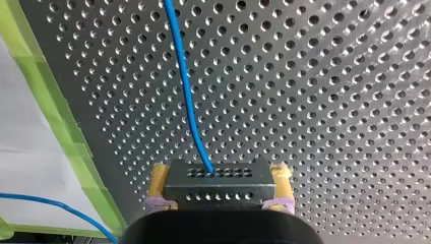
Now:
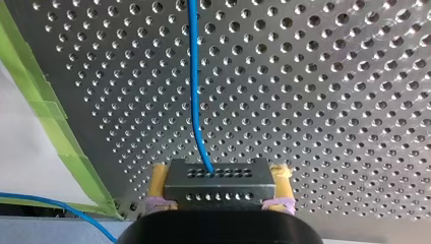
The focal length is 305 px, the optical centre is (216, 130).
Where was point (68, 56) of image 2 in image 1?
[98, 108]
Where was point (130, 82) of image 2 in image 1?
[147, 127]
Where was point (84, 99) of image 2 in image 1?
[109, 141]
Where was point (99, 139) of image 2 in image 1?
[118, 173]
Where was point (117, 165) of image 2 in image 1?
[133, 195]
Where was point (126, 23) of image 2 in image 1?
[146, 85]
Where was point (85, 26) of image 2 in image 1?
[114, 87]
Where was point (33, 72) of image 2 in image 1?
[67, 121]
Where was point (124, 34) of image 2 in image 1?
[144, 92]
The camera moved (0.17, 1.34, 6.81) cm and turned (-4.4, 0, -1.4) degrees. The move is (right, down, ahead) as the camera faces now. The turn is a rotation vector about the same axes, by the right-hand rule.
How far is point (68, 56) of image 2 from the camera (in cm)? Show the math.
Same point in image 1: (98, 108)
Lens distortion: small
With the camera's turn undone = (98, 108) rotated by (4.4, 0, 1.4) degrees = (98, 81)
Parallax in x = 98 - 68 = 30 px
Pixels from centre = 98 - 216 = -118 px
Depth = (focal length · move right - pixels from centre · move ahead) / parallax = (305 · 0.17 - (-118) · 6.81) / 30 = (51.85 - (-803.58)) / 30 = 855.43 / 30 = 28.5 cm
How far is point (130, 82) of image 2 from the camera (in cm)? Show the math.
Same point in image 1: (147, 127)
Lens distortion: small
With the camera's turn undone = (147, 127) rotated by (4.4, 0, 1.4) degrees = (147, 102)
Parallax in y = 102 - 82 = 20 px
Pixels from centre = 102 - 130 = -28 px
Depth = (focal length · move down - pixels from centre · move ahead) / parallax = (305 · 1.34 - (-28) · 6.81) / 20 = (408.7 - (-190.68)) / 20 = 599.38 / 20 = 30.0 cm
